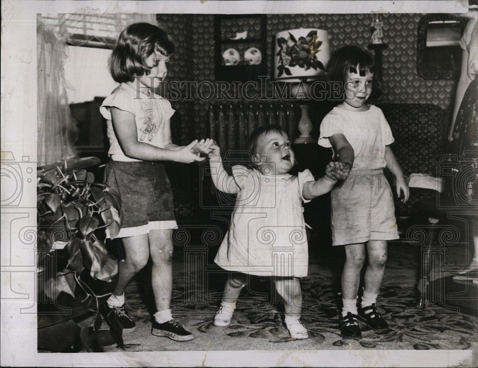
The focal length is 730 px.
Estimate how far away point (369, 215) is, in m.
2.740
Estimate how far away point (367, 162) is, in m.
2.745
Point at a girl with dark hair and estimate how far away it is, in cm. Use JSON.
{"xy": [143, 171], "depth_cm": 267.6}
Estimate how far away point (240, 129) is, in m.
3.159
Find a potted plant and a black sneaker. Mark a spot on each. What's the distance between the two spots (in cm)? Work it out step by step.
Potted plant: at (77, 243), depth: about 251.2 cm
Black sneaker: at (171, 330), depth: about 268.6 cm
Difference across the image: about 45.5 cm
Depth difference = 268.6 - 251.2 = 17.4 cm
Distance = sqrt(difference across the image^2 + depth difference^2) = sqrt(45.5^2 + 17.4^2) = 48.7 cm
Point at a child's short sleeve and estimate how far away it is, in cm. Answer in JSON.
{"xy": [385, 130], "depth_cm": 276.4}
